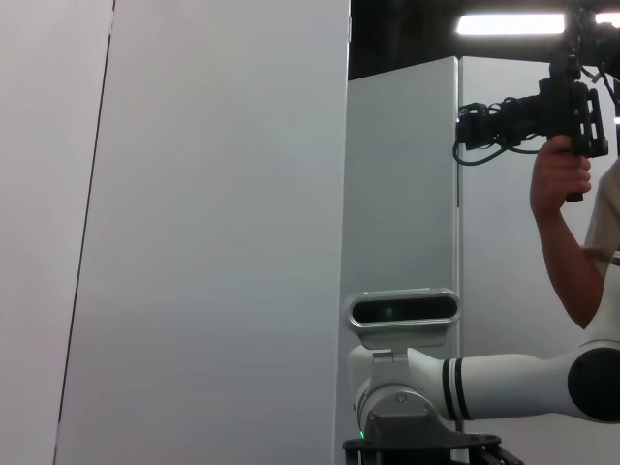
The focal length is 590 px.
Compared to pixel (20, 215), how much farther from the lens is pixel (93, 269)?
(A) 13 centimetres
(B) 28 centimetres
(A) 13 centimetres

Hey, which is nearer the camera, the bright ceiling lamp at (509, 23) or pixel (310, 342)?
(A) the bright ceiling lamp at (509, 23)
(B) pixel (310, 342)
(B) pixel (310, 342)

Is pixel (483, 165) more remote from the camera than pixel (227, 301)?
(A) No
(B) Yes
(B) Yes

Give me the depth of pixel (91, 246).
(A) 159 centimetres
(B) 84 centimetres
(B) 84 centimetres

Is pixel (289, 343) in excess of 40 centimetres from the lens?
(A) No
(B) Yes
(B) Yes

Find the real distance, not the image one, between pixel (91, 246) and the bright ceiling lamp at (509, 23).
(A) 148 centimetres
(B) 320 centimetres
(B) 320 centimetres

